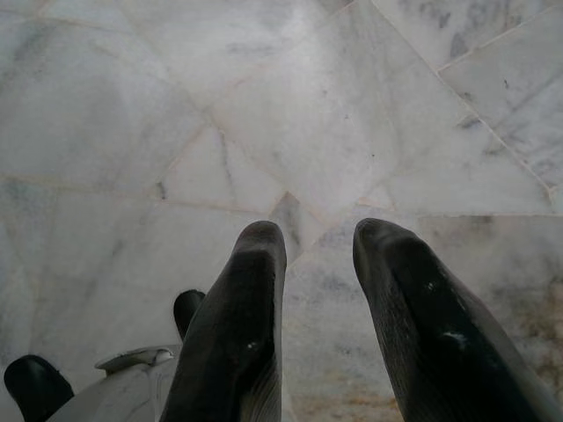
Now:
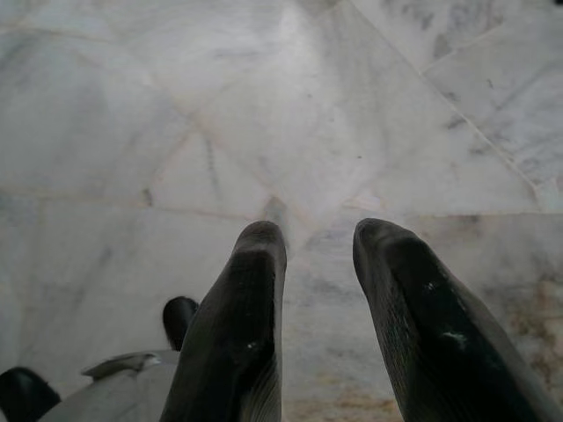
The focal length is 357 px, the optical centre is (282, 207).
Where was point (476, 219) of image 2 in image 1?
[488, 220]
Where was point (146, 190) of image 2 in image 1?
[159, 183]
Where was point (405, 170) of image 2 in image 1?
[418, 170]
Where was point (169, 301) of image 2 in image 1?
[180, 294]
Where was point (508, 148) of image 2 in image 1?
[523, 149]
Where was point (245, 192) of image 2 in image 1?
[258, 187]
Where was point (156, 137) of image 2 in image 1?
[170, 130]
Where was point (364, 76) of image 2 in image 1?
[380, 73]
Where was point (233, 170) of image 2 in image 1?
[246, 165]
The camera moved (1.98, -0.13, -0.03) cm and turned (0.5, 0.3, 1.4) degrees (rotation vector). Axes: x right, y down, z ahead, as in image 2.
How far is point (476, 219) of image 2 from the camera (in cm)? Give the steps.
In image 1: (488, 220)
Lens distortion: small
Without the rotation = (488, 220) rotated by (-0.5, -0.3, -1.4) degrees = (486, 218)
Disparity in x = 486 - 476 = 10 px
Pixels from centre = 486 - 282 = 204 px
Depth = (focal length * move right - pixels from centre * move ahead) / disparity = (357 * 1.98 - 204 * (-0.03)) / 10 = (706.86 - (-6.12)) / 10 = 712.98 / 10 = 71.3 cm
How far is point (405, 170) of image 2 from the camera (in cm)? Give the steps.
In image 1: (418, 170)
Lens distortion: small
Without the rotation = (418, 170) rotated by (-0.5, -0.3, -1.4) degrees = (415, 170)
Disparity in x = 415 - 405 = 10 px
Pixels from centre = 415 - 282 = 133 px
Depth = (focal length * move right - pixels from centre * move ahead) / disparity = (357 * 1.98 - 133 * (-0.03)) / 10 = (706.86 - (-3.99)) / 10 = 710.85 / 10 = 71.1 cm
